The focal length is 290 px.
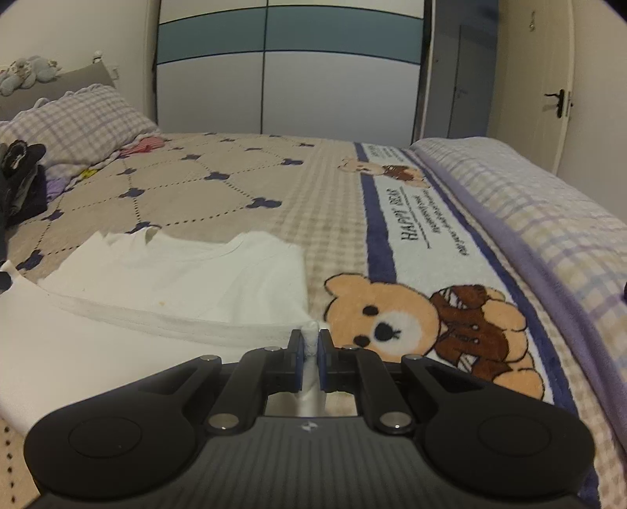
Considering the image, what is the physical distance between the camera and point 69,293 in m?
0.241

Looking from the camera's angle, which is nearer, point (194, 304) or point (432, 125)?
point (194, 304)

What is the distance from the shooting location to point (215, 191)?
55.3 cm

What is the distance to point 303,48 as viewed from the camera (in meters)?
1.276

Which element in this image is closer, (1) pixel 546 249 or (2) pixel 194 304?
(2) pixel 194 304

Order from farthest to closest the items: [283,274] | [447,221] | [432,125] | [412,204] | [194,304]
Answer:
[432,125] > [412,204] > [447,221] > [283,274] > [194,304]

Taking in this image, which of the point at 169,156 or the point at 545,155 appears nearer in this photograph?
the point at 169,156

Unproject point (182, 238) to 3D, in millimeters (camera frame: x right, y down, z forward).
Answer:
(-177, -39, 383)

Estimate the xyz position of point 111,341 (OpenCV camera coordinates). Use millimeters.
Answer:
(-154, 59, 184)

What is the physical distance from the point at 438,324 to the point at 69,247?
0.508m

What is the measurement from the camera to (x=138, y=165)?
0.743m

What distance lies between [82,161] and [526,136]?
2.364 m

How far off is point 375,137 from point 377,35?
0.612m

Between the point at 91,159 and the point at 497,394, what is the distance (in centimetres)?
104.8

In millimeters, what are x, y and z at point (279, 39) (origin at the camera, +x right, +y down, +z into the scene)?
(-160, -1260, 1261)

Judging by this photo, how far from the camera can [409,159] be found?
35.80 inches

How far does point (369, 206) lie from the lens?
1.686 feet

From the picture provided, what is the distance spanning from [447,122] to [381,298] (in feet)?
11.454

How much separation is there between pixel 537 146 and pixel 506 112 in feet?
1.709

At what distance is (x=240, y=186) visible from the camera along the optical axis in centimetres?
57.9

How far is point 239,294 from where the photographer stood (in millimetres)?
266

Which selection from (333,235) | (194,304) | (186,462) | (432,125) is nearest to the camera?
(186,462)

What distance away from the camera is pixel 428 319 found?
26.1cm
